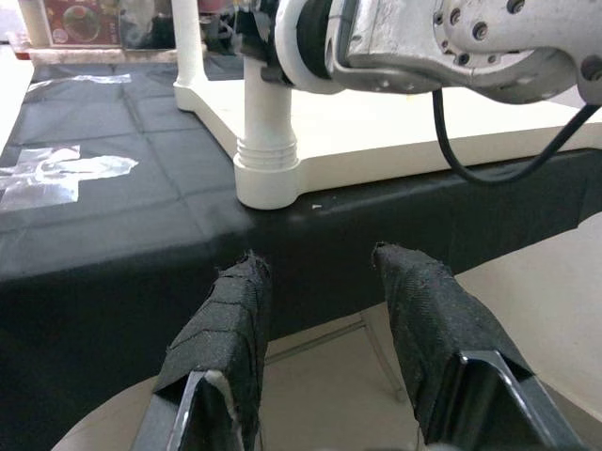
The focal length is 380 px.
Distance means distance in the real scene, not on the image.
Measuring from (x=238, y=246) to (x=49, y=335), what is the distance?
13.1 centimetres

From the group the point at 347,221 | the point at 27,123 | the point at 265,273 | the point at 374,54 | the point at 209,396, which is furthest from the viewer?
the point at 27,123

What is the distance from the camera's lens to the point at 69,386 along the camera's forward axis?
0.824 ft

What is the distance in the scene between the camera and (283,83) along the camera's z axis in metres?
0.253

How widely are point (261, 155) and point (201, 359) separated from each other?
9.51 inches

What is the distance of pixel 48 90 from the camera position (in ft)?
2.102

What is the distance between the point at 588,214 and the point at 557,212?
0.070 meters

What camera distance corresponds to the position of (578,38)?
121 mm

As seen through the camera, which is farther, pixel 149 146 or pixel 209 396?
pixel 149 146

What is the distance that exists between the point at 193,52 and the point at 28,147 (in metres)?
0.254

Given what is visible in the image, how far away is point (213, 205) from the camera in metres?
0.330

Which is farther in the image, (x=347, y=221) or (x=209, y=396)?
(x=347, y=221)

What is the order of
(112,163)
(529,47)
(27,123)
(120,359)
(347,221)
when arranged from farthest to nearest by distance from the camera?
(27,123) → (112,163) → (347,221) → (120,359) → (529,47)

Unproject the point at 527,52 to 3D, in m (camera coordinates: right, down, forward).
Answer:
(0.079, -0.061, 0.137)

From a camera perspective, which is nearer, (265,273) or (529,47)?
(265,273)

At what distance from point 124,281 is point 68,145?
0.266m

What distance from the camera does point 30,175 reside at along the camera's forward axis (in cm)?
35.8

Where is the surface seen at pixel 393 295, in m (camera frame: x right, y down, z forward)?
(0.021, 0.017, 0.093)

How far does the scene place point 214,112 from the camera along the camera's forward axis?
18.38 inches

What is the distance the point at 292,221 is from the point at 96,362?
0.554 ft

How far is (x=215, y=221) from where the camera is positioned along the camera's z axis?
0.306 metres

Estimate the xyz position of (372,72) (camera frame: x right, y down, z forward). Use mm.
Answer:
(31, -70, 179)

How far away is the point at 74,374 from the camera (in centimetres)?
25.1
